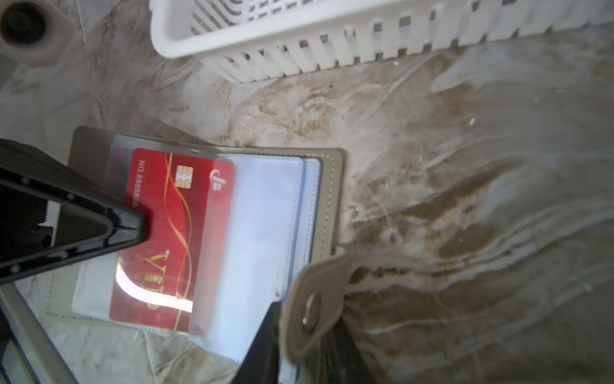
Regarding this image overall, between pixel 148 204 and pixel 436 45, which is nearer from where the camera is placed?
pixel 436 45

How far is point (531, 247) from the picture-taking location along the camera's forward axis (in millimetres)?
75

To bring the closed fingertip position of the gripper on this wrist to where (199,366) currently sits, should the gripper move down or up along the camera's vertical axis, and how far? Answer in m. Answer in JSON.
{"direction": "down", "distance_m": 0.040}

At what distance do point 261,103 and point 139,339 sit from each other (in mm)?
160

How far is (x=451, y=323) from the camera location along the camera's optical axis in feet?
0.27

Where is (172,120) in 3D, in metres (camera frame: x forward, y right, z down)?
(0.151, -0.091, -0.046)

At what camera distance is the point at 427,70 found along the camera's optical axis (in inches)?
3.71

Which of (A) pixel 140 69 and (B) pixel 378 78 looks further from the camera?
(A) pixel 140 69

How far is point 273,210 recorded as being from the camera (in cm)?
10.5

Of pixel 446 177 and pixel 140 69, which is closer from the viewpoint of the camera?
pixel 446 177

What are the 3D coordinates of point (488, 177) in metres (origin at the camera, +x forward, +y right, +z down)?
(0.082, 0.071, -0.005)

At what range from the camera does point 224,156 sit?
0.12m

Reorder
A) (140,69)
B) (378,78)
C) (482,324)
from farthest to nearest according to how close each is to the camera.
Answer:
1. (140,69)
2. (378,78)
3. (482,324)

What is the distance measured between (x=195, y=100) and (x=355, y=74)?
10.5 centimetres

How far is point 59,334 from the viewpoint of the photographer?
17.1 cm

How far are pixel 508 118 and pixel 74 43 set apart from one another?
0.36m

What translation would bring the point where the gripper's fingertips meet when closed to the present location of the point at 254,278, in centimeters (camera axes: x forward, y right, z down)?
(0.9, -2.4, -1.1)

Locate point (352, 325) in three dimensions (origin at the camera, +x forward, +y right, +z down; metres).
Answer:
(0.094, 0.022, 0.055)

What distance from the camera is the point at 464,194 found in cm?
8.4

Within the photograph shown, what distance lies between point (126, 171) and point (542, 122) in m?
0.18

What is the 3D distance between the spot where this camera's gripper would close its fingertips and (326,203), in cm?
4.7

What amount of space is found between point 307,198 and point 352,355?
0.06 meters

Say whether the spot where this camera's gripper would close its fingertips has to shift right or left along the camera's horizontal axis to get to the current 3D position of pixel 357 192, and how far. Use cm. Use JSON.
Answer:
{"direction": "right", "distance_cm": 2.5}

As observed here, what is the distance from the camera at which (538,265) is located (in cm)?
7.4

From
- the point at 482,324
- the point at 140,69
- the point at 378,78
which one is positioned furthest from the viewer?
the point at 140,69

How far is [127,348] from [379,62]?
220mm

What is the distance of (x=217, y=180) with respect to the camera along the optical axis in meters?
0.11
